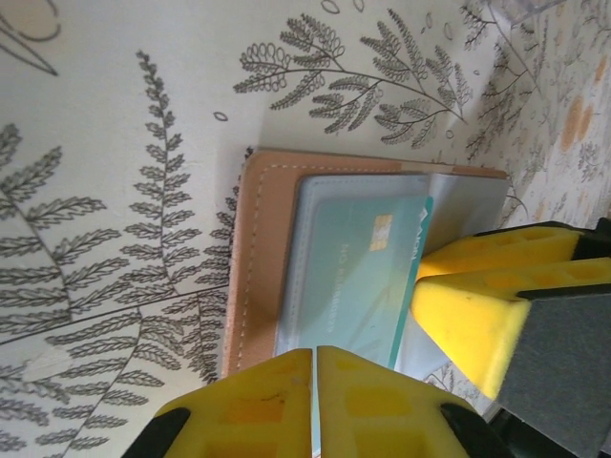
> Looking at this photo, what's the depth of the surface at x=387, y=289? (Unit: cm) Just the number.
12.6
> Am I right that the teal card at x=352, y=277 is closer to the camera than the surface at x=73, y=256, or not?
no
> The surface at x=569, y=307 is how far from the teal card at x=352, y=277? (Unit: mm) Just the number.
61
